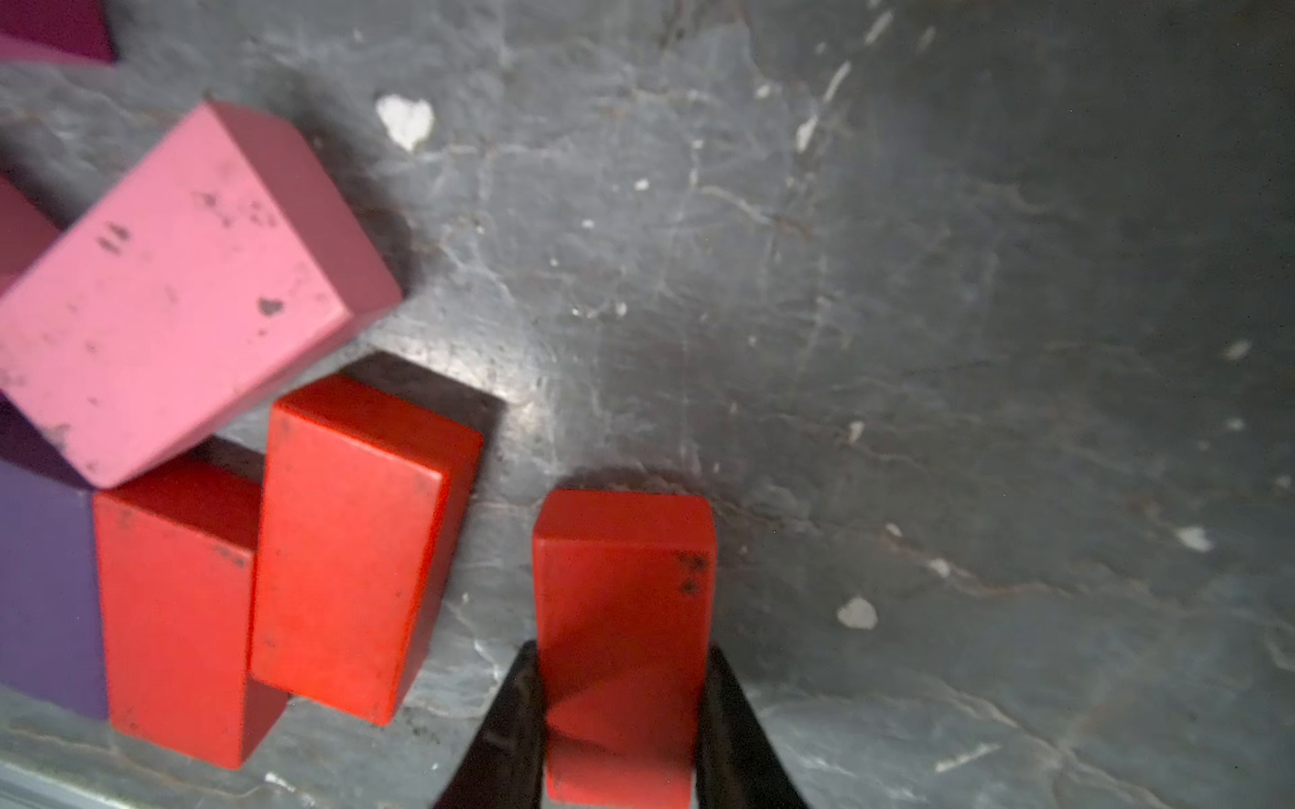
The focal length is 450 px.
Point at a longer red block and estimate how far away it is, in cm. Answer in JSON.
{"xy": [371, 467], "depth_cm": 7.2}
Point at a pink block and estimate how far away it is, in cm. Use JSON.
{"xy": [218, 274], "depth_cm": 6.3}
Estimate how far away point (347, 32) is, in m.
0.07
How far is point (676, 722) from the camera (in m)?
0.08
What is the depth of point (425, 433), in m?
0.08
